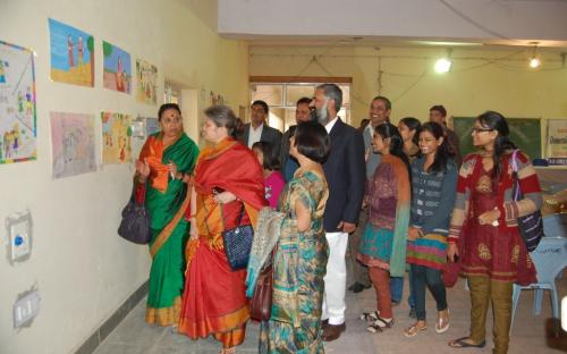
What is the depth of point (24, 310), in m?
2.223
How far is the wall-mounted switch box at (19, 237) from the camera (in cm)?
214.1
